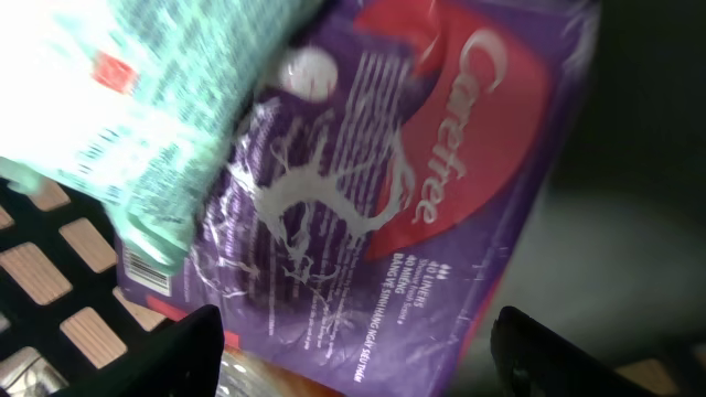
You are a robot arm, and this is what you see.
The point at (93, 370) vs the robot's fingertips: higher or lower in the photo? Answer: Lower.
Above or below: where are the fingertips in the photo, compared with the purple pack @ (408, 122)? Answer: Below.
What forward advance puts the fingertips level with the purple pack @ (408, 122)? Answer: Roughly 0.3 in.
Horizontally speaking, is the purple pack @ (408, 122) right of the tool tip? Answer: yes
